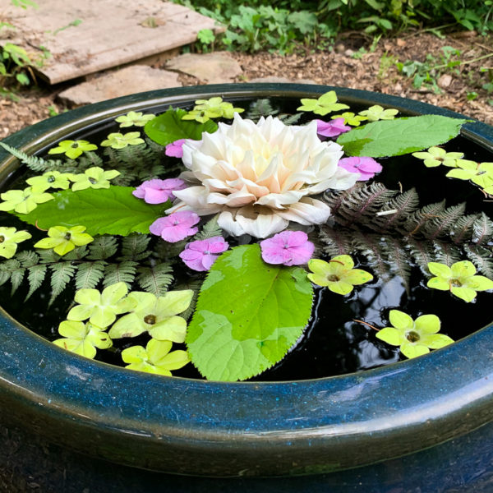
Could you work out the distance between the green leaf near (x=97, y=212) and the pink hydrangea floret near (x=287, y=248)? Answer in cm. 14.3 centimetres
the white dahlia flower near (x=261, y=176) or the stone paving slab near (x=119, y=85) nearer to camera the white dahlia flower
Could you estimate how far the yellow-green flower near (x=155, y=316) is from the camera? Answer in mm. 477 millimetres
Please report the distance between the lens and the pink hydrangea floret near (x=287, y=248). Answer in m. 0.506 metres
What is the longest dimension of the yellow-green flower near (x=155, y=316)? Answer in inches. 1.9 inches
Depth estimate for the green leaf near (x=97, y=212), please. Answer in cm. 56.2 centimetres
